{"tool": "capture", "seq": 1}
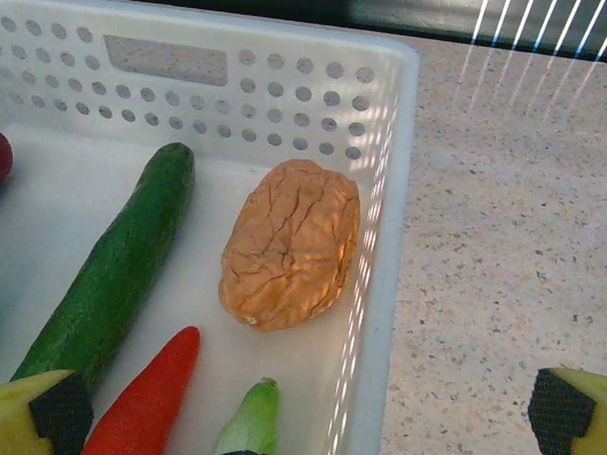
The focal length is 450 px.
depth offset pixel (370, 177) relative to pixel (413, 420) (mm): 71
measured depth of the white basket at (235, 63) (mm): 227
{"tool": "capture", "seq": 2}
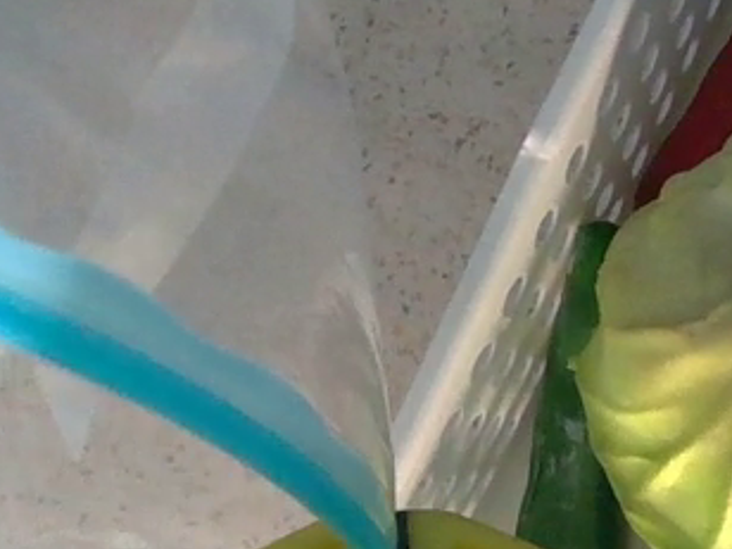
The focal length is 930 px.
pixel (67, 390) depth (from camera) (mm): 316
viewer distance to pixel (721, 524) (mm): 158
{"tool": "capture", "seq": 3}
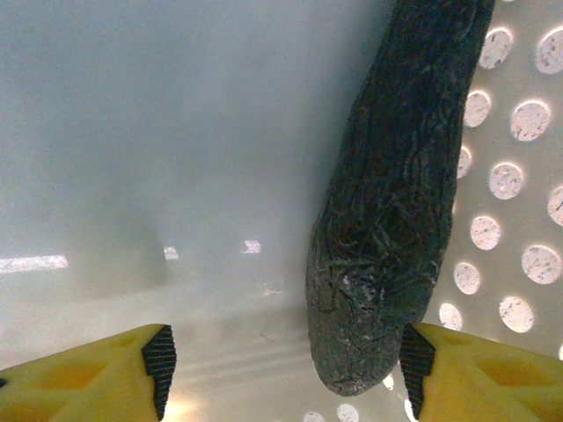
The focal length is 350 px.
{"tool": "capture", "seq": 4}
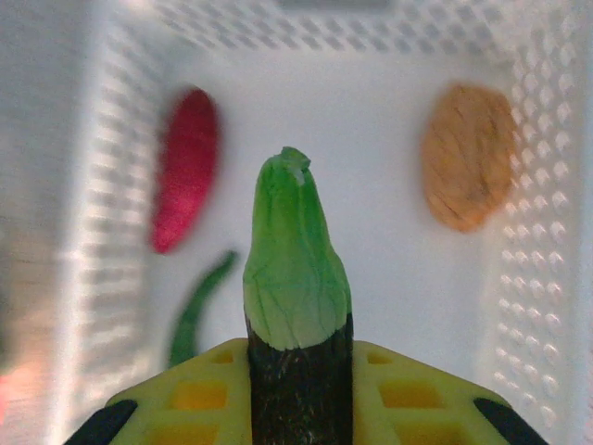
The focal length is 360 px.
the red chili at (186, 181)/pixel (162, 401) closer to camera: pixel (162, 401)
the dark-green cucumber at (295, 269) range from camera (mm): 71
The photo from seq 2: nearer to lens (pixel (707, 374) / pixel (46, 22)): pixel (707, 374)
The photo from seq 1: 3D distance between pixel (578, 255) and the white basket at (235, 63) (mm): 203
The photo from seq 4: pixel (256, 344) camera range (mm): 71
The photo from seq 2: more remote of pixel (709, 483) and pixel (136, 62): pixel (136, 62)
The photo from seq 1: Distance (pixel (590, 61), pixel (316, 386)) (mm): 397
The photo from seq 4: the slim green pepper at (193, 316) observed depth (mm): 246
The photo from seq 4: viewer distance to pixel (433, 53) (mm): 238
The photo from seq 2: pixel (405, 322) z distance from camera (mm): 266
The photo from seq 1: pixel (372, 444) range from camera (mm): 88
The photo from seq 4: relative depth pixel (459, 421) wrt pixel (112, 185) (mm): -155
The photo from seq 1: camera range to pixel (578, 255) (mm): 233
